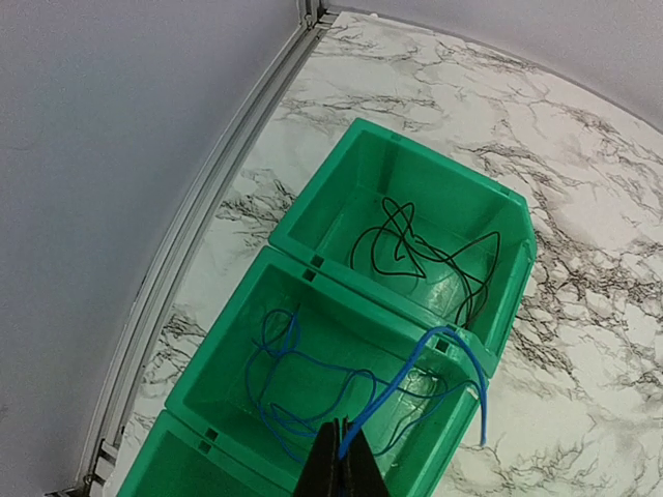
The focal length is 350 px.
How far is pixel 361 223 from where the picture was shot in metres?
0.300

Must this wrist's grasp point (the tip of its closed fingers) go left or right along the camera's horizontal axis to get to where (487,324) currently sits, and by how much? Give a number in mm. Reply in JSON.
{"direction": "right", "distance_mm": 109}

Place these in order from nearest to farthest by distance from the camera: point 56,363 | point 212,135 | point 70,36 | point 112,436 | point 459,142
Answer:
point 70,36
point 56,363
point 112,436
point 459,142
point 212,135

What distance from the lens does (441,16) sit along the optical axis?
0.413m

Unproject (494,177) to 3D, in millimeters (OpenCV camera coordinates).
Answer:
(160, -79, 327)

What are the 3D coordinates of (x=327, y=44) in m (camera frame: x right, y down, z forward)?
(-0.013, -0.276, 0.400)

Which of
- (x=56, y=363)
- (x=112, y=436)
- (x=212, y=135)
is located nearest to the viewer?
(x=56, y=363)

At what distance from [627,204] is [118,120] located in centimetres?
53.8

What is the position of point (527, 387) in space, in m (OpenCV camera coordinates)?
(0.162, 0.113, 0.254)

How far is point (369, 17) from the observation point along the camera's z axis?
16.71 inches

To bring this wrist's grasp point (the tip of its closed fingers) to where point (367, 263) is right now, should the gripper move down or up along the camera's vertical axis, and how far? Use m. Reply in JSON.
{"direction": "up", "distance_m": 0.046}

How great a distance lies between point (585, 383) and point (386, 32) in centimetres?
48.0

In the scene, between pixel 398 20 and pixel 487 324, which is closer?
pixel 487 324

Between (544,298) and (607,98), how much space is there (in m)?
0.384

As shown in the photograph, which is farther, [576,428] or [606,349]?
[606,349]

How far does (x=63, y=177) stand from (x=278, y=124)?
0.220 metres

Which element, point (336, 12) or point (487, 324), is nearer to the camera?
point (487, 324)

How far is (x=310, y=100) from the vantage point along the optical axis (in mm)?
361

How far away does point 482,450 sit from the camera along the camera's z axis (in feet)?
0.779

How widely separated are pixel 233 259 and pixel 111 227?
118mm

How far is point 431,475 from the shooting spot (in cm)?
19.6

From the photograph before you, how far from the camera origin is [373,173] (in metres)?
0.283

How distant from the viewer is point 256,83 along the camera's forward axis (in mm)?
412

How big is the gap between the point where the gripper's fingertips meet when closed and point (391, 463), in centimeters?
18.0

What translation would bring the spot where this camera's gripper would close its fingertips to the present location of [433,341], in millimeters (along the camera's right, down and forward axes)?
(55, -3, 101)

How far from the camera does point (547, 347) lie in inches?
10.47

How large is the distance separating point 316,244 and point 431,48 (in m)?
0.325
